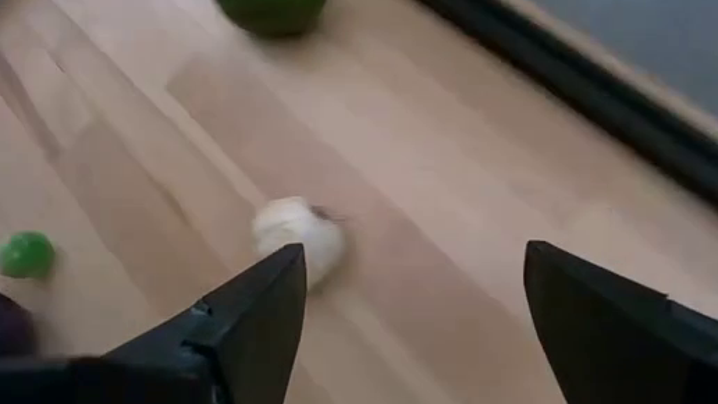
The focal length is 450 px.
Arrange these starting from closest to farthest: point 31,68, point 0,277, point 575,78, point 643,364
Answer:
point 643,364 < point 575,78 < point 0,277 < point 31,68

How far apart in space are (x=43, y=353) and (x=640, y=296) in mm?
335

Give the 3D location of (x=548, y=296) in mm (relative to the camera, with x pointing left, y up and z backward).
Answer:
(-38, -19, -90)

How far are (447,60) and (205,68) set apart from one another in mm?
163

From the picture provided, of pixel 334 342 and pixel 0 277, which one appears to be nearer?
pixel 334 342

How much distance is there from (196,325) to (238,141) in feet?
0.762

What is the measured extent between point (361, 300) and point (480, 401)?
7.7 centimetres

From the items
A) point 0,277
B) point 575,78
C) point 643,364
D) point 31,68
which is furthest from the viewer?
point 31,68

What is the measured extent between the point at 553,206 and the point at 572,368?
16.0 centimetres

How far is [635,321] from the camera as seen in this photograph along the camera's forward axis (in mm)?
68

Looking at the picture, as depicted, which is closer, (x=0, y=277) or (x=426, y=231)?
(x=426, y=231)

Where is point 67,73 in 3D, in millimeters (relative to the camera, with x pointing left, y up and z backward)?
(222, 98, -342)

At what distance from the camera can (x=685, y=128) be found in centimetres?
20.7

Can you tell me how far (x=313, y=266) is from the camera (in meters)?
0.216

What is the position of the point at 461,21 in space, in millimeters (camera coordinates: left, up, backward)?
(-60, 105, -258)

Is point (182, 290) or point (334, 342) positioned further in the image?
point (182, 290)

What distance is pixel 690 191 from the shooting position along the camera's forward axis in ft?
0.693

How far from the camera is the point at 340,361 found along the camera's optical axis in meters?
0.239

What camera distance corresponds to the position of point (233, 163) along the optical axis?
0.928ft

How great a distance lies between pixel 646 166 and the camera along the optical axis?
0.718ft

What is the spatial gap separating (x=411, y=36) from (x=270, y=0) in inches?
3.33

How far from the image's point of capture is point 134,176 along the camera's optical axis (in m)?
0.302

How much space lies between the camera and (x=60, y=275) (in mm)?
298
